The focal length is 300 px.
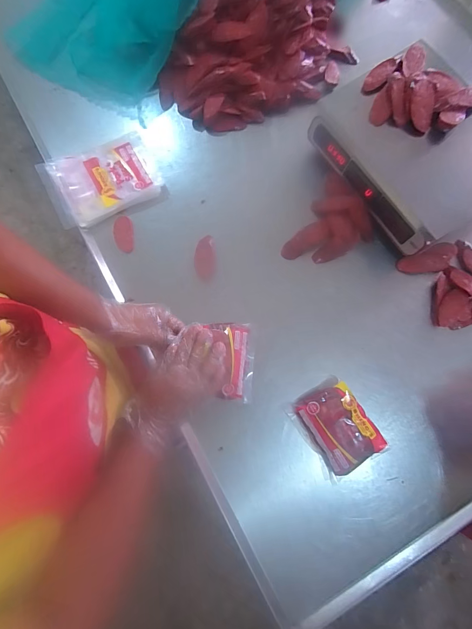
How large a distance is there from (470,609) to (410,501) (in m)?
1.14

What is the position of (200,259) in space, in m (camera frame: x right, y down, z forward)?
(-0.076, -0.119, 0.652)

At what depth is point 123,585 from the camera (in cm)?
115.2

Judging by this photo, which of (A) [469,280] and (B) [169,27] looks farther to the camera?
(B) [169,27]

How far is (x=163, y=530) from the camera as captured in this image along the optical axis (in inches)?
48.75

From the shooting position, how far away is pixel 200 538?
123.0 cm

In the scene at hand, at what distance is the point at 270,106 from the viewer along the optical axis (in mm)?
703

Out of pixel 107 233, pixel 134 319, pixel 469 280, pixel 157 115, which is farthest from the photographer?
pixel 157 115

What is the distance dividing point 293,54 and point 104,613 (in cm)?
182.6

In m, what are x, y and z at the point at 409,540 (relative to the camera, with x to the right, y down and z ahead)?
(0.287, 0.374, 0.503)

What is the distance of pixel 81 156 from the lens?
2.196 ft

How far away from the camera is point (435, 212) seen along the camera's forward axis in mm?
604

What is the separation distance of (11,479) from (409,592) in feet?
5.15

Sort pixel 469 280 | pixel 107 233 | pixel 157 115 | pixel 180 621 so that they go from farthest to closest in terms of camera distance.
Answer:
1. pixel 180 621
2. pixel 157 115
3. pixel 107 233
4. pixel 469 280

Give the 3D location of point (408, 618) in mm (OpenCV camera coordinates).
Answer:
(647, 1141, 1140)

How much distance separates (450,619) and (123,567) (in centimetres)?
123.2

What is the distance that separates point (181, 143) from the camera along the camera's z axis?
27.77 inches

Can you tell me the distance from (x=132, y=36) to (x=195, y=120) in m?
0.22

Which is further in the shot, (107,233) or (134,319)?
(107,233)

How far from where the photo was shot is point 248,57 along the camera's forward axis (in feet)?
2.23

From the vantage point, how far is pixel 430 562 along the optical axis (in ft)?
3.96

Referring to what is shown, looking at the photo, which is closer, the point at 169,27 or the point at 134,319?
the point at 134,319

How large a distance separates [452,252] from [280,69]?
0.56 m
